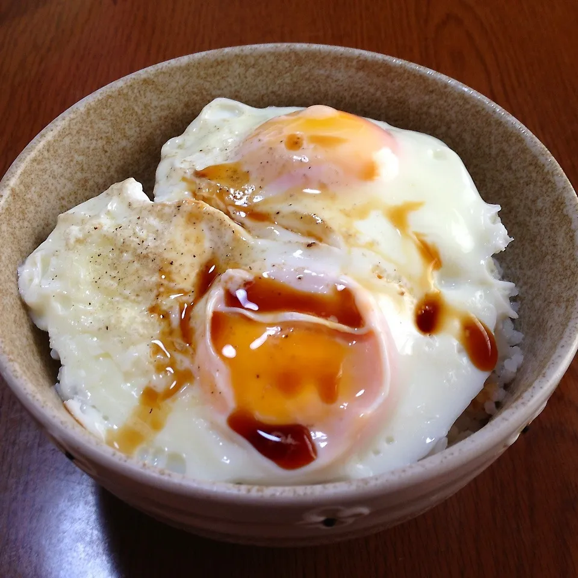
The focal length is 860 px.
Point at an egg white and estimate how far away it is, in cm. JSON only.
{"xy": [127, 297], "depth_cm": 21.1}
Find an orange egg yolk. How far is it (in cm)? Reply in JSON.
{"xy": [295, 366], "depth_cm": 19.6}
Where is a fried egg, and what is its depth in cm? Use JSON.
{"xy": [276, 297], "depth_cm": 20.6}
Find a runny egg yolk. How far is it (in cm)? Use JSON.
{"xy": [302, 156], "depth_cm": 22.7}
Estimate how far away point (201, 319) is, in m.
0.203
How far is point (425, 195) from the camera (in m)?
0.228
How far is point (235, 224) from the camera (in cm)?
21.8
